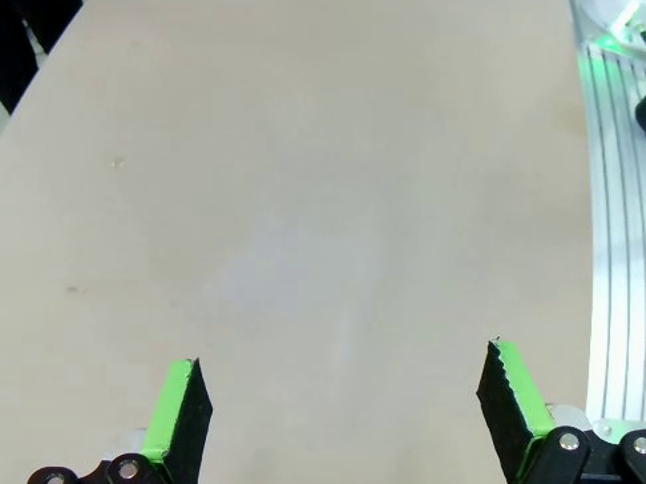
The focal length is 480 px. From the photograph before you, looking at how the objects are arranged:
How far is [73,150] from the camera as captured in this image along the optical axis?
433 millimetres

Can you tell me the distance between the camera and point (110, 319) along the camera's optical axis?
0.368 metres

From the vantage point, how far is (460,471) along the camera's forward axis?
0.322 m

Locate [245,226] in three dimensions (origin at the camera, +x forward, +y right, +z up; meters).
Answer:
(0.400, -0.065, 0.013)

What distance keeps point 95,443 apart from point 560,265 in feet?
1.360

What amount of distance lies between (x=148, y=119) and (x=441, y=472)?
1.348ft

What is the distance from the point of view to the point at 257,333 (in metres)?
0.365

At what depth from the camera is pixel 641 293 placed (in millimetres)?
533

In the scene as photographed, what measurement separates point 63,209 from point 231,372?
0.225m

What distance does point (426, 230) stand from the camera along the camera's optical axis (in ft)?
1.307

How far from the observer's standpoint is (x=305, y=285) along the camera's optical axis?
0.380 meters

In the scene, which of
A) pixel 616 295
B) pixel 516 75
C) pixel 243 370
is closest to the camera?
pixel 243 370

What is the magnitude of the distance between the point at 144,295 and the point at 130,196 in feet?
0.319

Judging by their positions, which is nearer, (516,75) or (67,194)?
(67,194)

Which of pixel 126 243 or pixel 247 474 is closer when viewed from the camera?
pixel 247 474

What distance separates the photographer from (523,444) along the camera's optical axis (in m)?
0.100

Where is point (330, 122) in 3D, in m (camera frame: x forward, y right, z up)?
(0.441, 0.007, 0.111)

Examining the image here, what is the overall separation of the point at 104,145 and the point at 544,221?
422 millimetres

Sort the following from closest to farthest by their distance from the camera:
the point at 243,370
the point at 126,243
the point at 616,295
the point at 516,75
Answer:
1. the point at 243,370
2. the point at 126,243
3. the point at 516,75
4. the point at 616,295

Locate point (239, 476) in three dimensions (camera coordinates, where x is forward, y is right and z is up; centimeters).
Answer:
(32.2, -6.1, -17.2)

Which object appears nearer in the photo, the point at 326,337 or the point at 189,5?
the point at 326,337

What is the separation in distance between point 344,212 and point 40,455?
0.331m

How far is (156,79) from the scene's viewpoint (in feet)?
1.528
